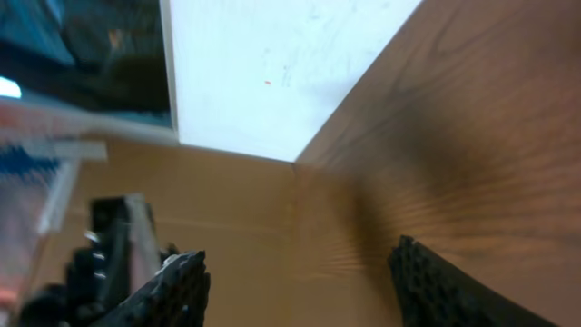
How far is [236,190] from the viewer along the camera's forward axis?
2.808 ft

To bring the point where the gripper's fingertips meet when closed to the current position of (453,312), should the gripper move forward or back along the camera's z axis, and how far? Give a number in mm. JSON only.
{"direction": "back", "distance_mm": 34}

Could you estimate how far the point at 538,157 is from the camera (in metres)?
0.234

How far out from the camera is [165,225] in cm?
76.1

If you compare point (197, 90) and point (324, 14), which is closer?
point (324, 14)

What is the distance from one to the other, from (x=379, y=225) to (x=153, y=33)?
1.719ft

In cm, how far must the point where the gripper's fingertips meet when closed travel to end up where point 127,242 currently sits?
20.4

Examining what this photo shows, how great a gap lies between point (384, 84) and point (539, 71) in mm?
248

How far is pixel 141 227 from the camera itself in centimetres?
24.4

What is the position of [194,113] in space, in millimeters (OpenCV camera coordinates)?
(-229, -118, 724)

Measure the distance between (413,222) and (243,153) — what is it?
617 millimetres

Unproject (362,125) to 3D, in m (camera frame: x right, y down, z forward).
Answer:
(0.135, -0.065, 0.530)

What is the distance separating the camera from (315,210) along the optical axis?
0.685 meters

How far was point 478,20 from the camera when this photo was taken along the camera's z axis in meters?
0.314

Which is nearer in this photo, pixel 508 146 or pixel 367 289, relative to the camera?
pixel 508 146

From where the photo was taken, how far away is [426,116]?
14.65 inches

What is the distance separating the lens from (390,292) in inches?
14.96

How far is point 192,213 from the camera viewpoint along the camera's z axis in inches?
31.25

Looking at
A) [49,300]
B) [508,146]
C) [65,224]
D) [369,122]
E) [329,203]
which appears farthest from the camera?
[65,224]

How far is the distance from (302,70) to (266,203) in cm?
43.2

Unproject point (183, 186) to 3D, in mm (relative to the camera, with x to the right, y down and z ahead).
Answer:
(-287, 68, 814)

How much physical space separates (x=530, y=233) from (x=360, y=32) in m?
0.373

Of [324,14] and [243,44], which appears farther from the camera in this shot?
[243,44]

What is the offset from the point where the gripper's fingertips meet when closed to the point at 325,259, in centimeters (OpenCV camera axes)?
(7.6, 16.0, 49.6)

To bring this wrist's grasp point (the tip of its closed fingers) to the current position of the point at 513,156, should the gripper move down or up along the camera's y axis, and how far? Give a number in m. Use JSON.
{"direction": "up", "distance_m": 0.039}

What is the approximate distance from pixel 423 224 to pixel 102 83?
74.0 cm

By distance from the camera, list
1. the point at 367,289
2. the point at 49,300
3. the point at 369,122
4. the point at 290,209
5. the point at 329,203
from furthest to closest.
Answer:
the point at 290,209, the point at 329,203, the point at 369,122, the point at 367,289, the point at 49,300
